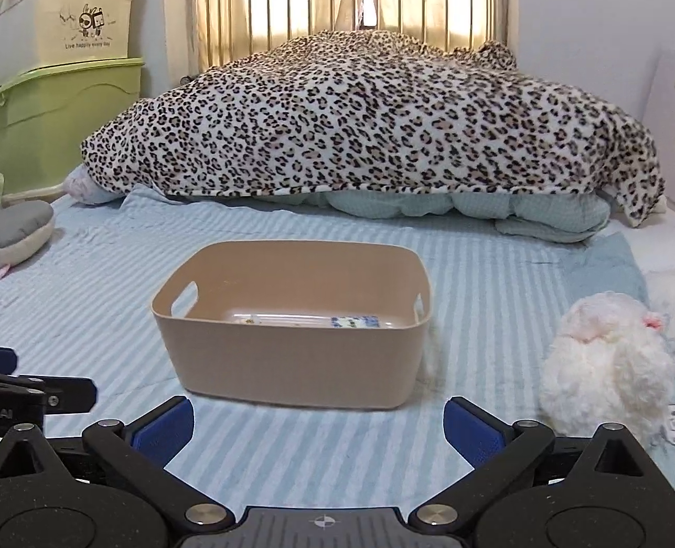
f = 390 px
> The point at (207, 411) or the point at (459, 13): which one is farther away from the camera?
point at (459, 13)
> Looking at this photo, what's the depth of the point at (146, 363)? Give it in centimetres. Round it.
46
> I need to know which is nearer the camera, the point at (85, 312) or the point at (367, 158).
point at (85, 312)
> What distance separates the point at (64, 61) from the camera? Give it in centimetres. Round it.
98
> At what distance from the camera does the point at (220, 162) appear? Give it in centimetres. Round it.
92
